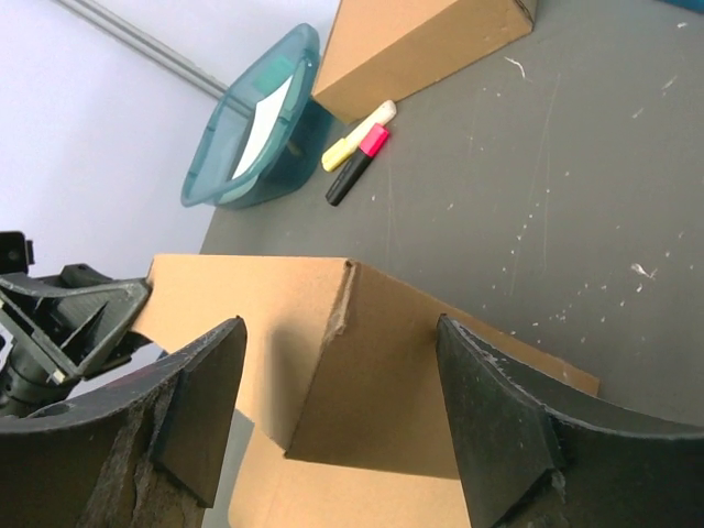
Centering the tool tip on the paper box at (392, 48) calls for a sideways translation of 4.5cm right.
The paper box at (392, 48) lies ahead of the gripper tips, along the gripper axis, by 35.9cm.
